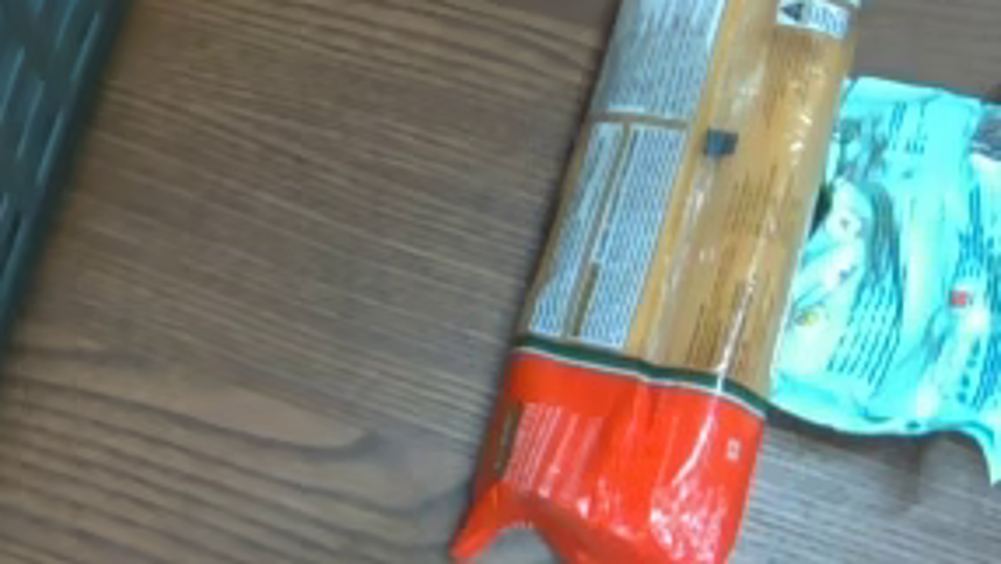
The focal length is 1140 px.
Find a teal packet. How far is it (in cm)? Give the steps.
Pixel: (897, 331)
Edges: (886, 432), (963, 97)
Size in pixels = √((963 - 886)² + (432 - 97)²) = 344 px
Physical size ≈ 10.9 cm
Distance from the camera = focal length × physical size / size in pixels = 1140 × 10.9 / 344 = 36.1 cm
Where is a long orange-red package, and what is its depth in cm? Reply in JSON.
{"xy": [628, 422], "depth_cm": 32.5}
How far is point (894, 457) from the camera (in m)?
0.359
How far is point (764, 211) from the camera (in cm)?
34.2
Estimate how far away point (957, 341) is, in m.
0.328
